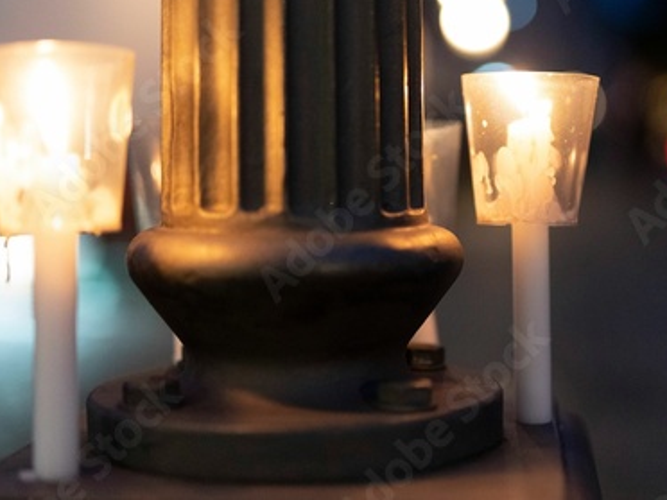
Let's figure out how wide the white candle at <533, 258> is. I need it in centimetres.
1.5 centimetres
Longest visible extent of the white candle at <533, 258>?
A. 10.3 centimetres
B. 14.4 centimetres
B.
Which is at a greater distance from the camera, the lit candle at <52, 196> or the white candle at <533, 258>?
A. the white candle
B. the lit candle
A.
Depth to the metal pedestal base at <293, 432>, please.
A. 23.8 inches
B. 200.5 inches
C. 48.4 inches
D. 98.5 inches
A.
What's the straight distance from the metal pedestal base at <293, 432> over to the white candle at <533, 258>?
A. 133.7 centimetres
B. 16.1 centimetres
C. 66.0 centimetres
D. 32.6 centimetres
B.
